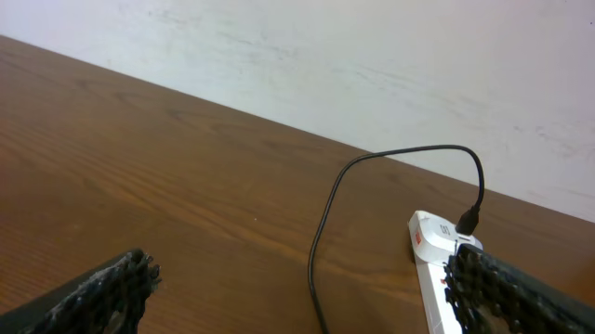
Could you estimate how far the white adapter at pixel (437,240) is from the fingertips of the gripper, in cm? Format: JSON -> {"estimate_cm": 28.0}
